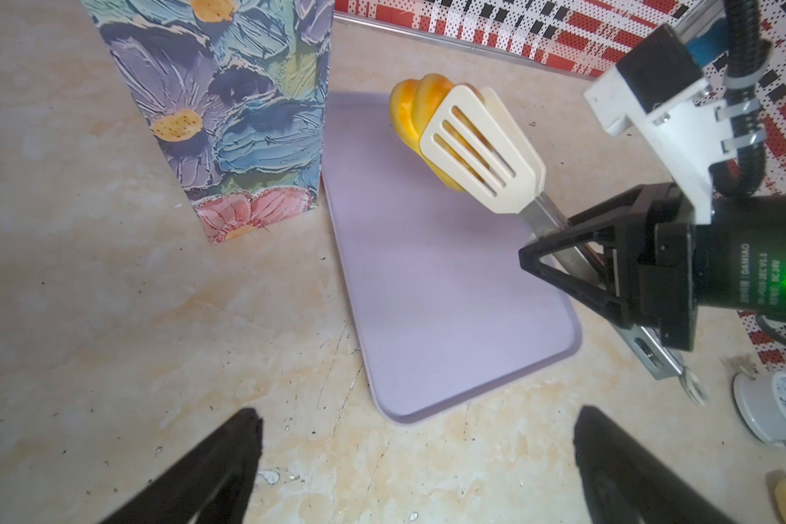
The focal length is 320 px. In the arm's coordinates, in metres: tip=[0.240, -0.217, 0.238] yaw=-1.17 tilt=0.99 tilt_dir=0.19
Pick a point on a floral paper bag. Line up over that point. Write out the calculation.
Floral paper bag: at (214, 30)
Where the gripper would land: (337, 431)
Gap right in the image: about -0.099 m
Gap up in the image: about 0.166 m
Image right, in the arm's axes = (cos(yaw), sin(yaw)) = (cos(-1.17), sin(-1.17)) = (0.390, -0.921)
Image up, in the arm's axes = (-sin(yaw), cos(yaw)) = (0.921, 0.390)
Move = gap right * image right + gap up * image up = -0.099 * (0.390, -0.921) + 0.166 * (0.921, 0.390) = (0.114, 0.156) m
Goal = tip + move = (0.240, -0.217) + (0.114, 0.156) = (0.354, -0.061) m
Length of the move = sqrt(0.114^2 + 0.156^2) = 0.193 m
Lined up before moving (within 0.02 m)? 0.193 >= 0.02, so no
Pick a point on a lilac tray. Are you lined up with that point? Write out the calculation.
Lilac tray: at (459, 323)
Where the gripper would land: (337, 431)
Gap right in the image: about 0.123 m
Gap up in the image: about 0.097 m
Image right, in the arm's axes = (cos(yaw), sin(yaw)) = (cos(-1.17), sin(-1.17)) = (0.390, -0.921)
Image up, in the arm's axes = (-sin(yaw), cos(yaw)) = (0.921, 0.390)
Move = gap right * image right + gap up * image up = 0.123 * (0.390, -0.921) + 0.097 * (0.921, 0.390) = (0.137, -0.075) m
Goal = tip + move = (0.240, -0.217) + (0.137, -0.075) = (0.377, -0.292) m
Length of the move = sqrt(0.137^2 + (-0.075)^2) = 0.156 m
Lined up (within 0.02 m)? 0.156 >= 0.02, so no
